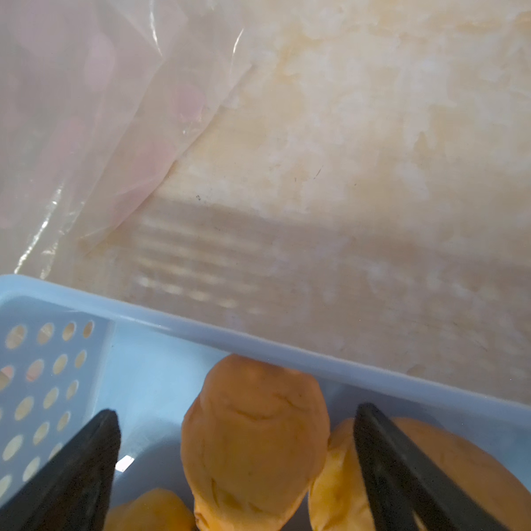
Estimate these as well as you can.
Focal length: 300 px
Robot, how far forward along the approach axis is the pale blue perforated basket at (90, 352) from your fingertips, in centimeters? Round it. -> roughly 6 centimeters
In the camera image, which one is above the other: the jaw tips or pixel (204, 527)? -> the jaw tips
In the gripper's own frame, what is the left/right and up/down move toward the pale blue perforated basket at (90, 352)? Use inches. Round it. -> left: 3 inches, down: 1 inch
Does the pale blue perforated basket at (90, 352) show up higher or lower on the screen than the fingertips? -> higher
